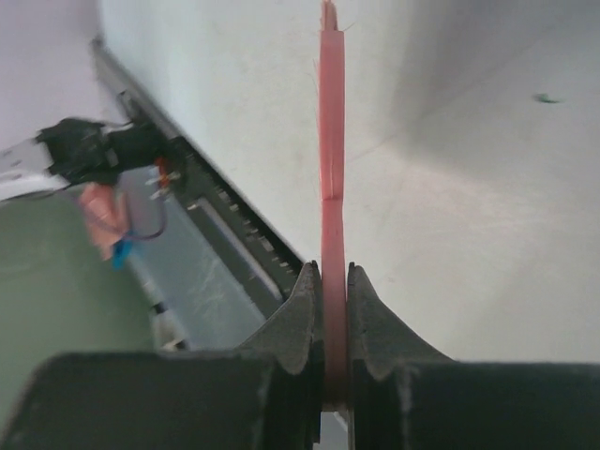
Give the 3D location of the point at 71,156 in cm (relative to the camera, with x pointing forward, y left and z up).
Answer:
(58.2, 30.9, 9.4)

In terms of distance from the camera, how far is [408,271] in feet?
1.036

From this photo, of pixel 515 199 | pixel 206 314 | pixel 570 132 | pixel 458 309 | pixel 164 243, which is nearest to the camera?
pixel 570 132

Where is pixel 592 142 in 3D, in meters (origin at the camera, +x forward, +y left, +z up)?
(0.186, -0.145, 0.041)

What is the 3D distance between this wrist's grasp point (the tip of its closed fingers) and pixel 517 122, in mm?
145

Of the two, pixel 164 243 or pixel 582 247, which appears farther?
pixel 164 243

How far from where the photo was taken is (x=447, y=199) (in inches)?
10.44

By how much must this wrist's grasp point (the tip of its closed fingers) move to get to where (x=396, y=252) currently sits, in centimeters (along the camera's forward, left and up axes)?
(17.1, -6.4, -0.5)

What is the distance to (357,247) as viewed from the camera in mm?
358

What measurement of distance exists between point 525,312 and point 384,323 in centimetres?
19.8

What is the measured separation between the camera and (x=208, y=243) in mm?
630

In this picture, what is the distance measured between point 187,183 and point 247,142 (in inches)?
8.01

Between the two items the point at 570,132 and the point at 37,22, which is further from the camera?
the point at 37,22

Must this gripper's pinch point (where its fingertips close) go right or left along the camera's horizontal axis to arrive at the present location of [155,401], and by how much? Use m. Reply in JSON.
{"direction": "left", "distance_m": 0.025}

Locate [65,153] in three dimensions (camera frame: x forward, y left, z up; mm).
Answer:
(580, 316, 97)

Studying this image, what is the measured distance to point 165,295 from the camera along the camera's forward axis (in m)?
0.954

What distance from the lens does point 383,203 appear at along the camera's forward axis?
31.6cm

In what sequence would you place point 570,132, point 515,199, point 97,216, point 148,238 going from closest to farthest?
point 570,132, point 515,199, point 148,238, point 97,216

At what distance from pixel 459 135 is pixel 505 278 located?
9.6 cm

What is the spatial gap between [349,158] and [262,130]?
131 mm

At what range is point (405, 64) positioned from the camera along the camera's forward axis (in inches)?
10.27

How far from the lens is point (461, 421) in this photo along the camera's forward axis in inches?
1.18

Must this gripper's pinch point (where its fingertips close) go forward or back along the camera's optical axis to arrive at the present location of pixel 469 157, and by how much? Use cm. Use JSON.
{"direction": "forward", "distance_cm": 9.4}

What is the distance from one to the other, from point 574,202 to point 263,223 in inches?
13.41

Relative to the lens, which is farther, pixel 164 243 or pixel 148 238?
pixel 148 238

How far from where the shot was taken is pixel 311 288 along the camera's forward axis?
117mm

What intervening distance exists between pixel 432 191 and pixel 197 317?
63.6 cm
